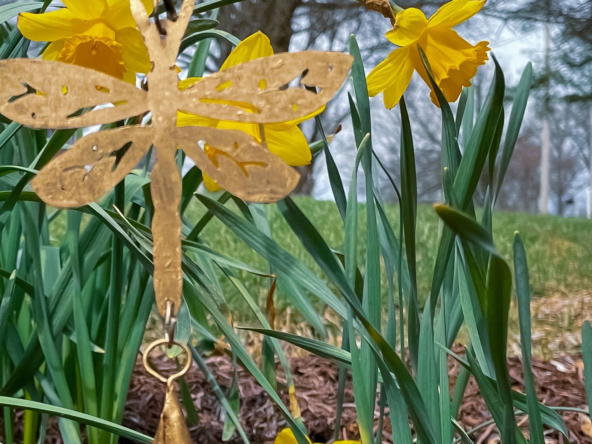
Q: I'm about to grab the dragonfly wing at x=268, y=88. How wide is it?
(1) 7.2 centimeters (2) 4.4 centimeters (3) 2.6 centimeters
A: 3
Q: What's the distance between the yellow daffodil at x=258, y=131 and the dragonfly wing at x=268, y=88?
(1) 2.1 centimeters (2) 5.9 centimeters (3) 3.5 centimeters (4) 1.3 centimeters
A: 3
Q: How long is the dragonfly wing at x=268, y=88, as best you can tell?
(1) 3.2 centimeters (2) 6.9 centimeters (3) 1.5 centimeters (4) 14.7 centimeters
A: 2
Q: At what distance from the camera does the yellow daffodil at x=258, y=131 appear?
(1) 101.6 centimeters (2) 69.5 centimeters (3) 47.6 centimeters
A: 3
